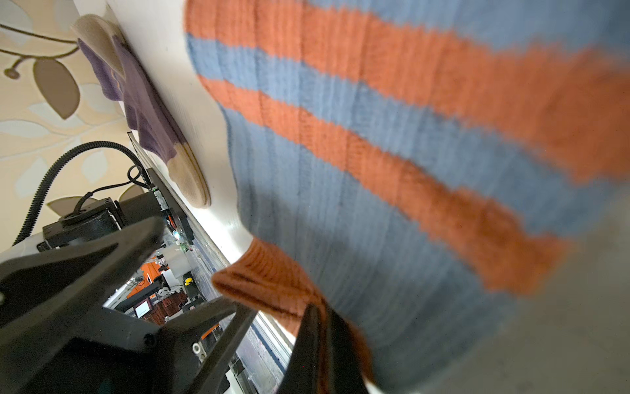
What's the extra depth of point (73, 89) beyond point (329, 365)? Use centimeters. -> 42.3
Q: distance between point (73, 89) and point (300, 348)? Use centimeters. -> 73.2
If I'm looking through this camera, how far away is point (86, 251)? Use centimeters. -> 9.2
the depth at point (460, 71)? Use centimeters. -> 3.7
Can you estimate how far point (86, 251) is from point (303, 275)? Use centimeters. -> 9.1
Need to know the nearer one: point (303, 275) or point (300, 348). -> point (300, 348)
